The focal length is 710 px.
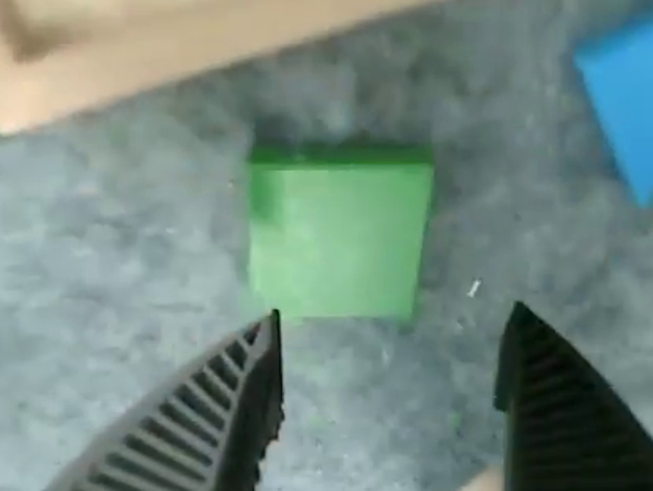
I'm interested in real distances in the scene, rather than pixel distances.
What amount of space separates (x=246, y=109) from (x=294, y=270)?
0.034 meters

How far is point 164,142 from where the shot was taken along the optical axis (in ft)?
0.458

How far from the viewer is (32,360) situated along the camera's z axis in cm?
16.6

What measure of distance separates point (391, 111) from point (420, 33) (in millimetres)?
15

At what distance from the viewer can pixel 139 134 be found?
13.9 cm

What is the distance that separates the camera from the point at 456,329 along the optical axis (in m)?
0.165

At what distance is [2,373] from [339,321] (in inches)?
3.10

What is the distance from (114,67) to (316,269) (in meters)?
0.054

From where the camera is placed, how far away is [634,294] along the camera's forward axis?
0.163 metres

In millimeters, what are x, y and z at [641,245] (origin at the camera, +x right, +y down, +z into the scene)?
(70, 0, 156)

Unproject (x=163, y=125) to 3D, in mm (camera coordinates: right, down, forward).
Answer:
(-31, -23, 138)

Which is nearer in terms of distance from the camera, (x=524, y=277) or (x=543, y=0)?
(x=543, y=0)

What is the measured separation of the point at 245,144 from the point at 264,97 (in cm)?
1.0

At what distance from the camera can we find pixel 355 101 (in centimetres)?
13.6

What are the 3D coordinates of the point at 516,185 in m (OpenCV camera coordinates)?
(0.040, -0.012, 0.147)

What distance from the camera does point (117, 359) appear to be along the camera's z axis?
0.546 ft

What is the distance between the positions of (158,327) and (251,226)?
39mm

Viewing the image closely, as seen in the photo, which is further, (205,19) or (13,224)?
(13,224)

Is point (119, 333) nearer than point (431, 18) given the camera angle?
No

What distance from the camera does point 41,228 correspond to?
0.487ft

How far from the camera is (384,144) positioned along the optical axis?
0.141m
